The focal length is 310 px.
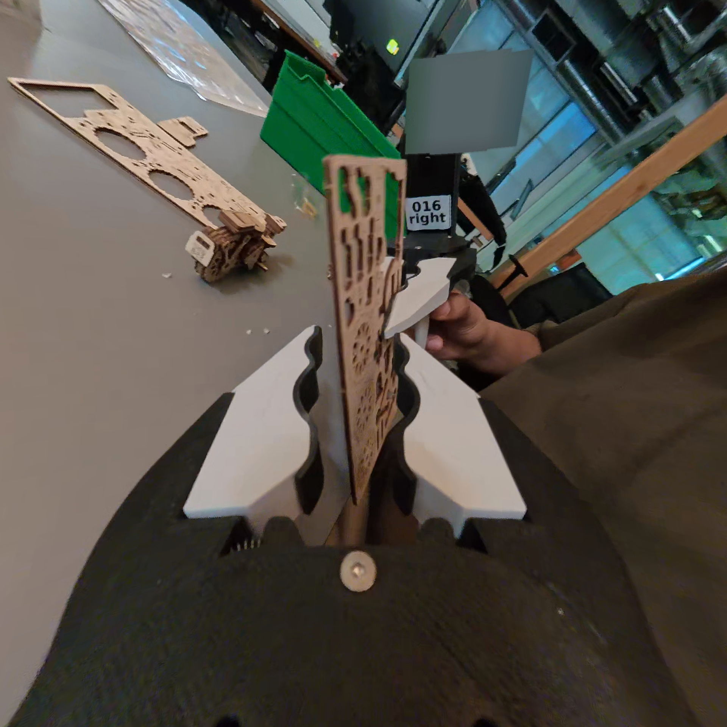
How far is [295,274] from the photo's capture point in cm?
29.8

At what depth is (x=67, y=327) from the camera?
0.14 m

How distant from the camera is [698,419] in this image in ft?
0.65

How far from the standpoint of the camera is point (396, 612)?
46 millimetres

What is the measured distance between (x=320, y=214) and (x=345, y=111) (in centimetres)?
28.9

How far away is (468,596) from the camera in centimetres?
4.7

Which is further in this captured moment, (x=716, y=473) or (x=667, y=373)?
(x=667, y=373)

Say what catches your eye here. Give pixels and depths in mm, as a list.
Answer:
- grey table [98,354]: 145 mm
- wooden parts sheet [367,314]: 140 mm

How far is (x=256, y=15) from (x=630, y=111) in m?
4.83

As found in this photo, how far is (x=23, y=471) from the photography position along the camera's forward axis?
10.8 cm

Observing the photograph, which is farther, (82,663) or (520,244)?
(520,244)

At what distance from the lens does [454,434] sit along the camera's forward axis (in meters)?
0.08

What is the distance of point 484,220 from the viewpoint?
5.117 feet

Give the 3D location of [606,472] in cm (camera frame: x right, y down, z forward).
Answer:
(17.0, 7.6, 21.3)

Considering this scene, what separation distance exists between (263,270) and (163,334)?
0.12 meters

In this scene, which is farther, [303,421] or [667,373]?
[667,373]

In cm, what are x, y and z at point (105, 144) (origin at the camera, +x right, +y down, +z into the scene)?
(-19.2, -16.3, 22.7)

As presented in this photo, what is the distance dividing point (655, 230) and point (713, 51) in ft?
9.55
